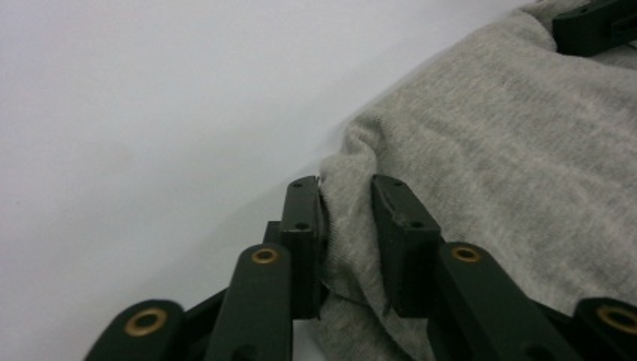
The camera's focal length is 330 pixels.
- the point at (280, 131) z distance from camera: 146 millimetres
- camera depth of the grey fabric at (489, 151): 143 millimetres
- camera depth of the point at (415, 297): 76 millimetres
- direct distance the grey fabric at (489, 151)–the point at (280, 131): 93 millimetres
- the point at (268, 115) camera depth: 150 millimetres
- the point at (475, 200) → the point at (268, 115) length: 94 millimetres
